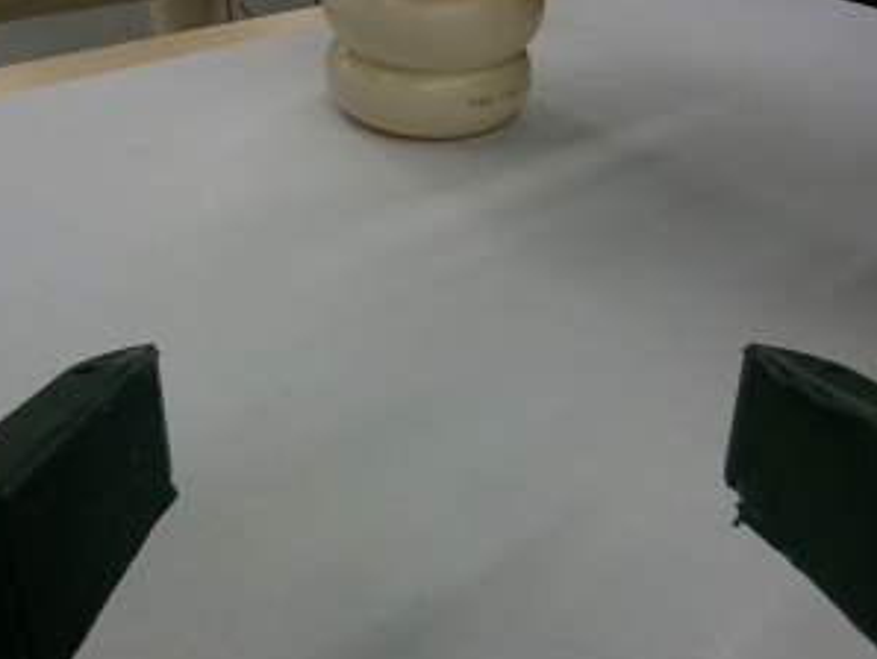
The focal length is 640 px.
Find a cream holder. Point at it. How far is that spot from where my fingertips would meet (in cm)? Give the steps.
Where the fingertips would meet: at (451, 369), depth ~ 11.4 cm
Cream holder: at (431, 66), depth ~ 28.0 cm
Ahead = object depth - fingertip depth = 28.0 - 11.4 = 16.6 cm
Right of the fingertips ~ 0.5 cm
Down from the fingertips ~ -12.2 cm
Straight-line distance = sqrt(ahead**2 + right**2 + down**2) = sqrt(16.6**2 + 0.5**2 + (-12.2)**2) = 20.6 cm
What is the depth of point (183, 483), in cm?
17.0
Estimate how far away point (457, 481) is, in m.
0.175
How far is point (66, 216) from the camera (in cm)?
25.4
